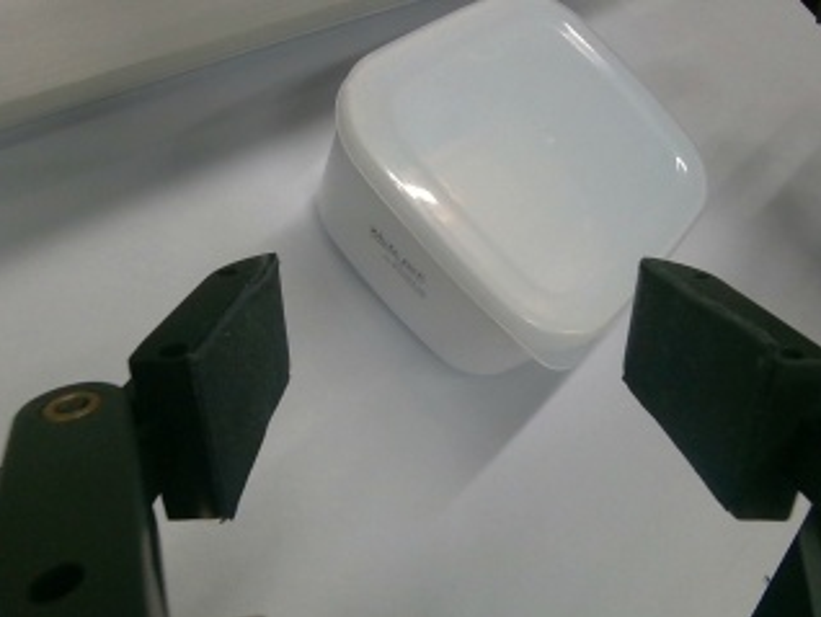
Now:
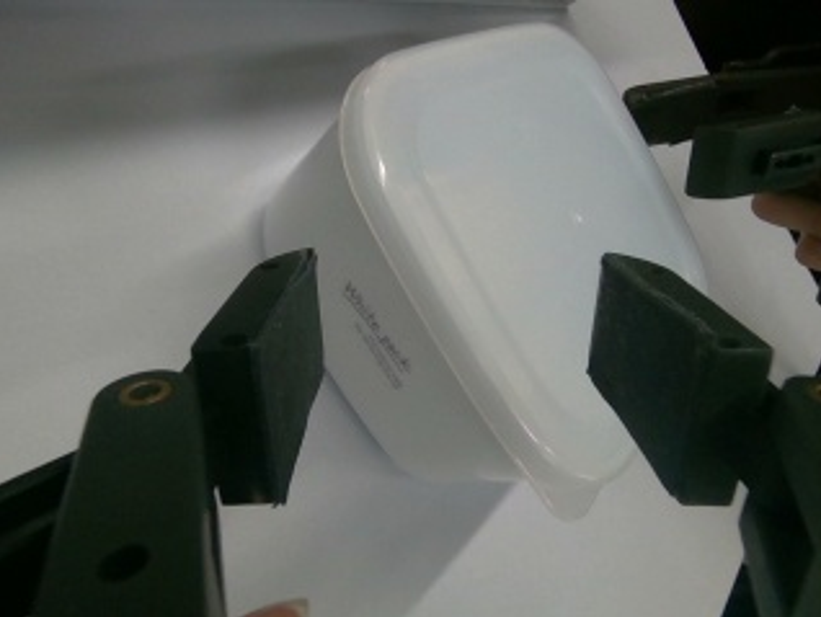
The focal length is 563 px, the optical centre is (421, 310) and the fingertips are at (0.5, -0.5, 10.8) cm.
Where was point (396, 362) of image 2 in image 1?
[416, 277]
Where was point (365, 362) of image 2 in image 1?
[398, 283]
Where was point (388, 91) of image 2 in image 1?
[368, 88]
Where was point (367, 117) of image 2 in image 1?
[353, 115]
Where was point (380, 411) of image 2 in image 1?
[419, 319]
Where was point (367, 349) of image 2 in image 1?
[397, 273]
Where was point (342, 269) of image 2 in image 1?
[364, 218]
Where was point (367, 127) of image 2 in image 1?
[353, 118]
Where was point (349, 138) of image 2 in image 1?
[343, 128]
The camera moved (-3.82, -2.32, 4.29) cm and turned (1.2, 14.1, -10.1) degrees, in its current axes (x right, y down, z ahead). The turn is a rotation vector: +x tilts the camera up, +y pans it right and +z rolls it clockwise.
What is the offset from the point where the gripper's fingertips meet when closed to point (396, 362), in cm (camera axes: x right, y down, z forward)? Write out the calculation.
In image 1: (416, 277)
Lens distortion: small
Without the rotation = (416, 277) rotated by (-1.2, -14.1, 10.1) degrees = (280, 275)
Parallax in x = 280 − 396 = -116 px
Pixels from centre = 280 − 421 = -141 px
Depth = (focal length × move right − pixels from centre × move ahead) ÷ parallax = (563 × (-3.82) − (-141) × 4.29) ÷ (-116) = (-2150.66 − (-604.89)) ÷ (-116) = -1545.77 ÷ (-116) = 13.3 cm
Right of the camera = (x − centre x) × depth ÷ focal length = (396 − 421) × 13.3 ÷ 563 = -0.6 cm
Down from the camera = (y − centre y) × depth ÷ focal length = (362 − 310) × 13.3 ÷ 563 = 1.2 cm
Offset = (right, down, depth) − fingertips = (-0.6, 1.2, 13.3) − (0.5, -0.5, 10.8) = (-1.1, 1.7, 2.5) cm
Would closing now pinch that exact spot? no
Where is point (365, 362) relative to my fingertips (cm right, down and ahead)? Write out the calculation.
In image 1: (398, 283)
Lens distortion: small
Without the rotation = (398, 283) rotated by (-1.2, -14.1, 10.1) degrees = (260, 278)
Parallax in x = 260 − 365 = -105 px
Pixels from centre = 260 − 421 = -161 px
Depth = (focal length × move right − pixels from centre × move ahead) ÷ parallax = (563 × (-3.82) − (-161) × 4.29) ÷ (-105) = (-2150.66 − (-690.69)) ÷ (-105) = -1459.97 ÷ (-105) = 13.9 cm
Right of the camera = (x − centre x) × depth ÷ focal length = (365 − 421) × 13.9 ÷ 563 = -1.4 cm
Down from the camera = (y − centre y) × depth ÷ focal length = (362 − 310) × 13.9 ÷ 563 = 1.3 cm
Offset = (right, down, depth) − fingertips = (-1.4, 1.3, 13.9) − (0.5, -0.5, 10.8) = (-1.9, 1.8, 3.1) cm
Would closing now pinch that exact spot? no
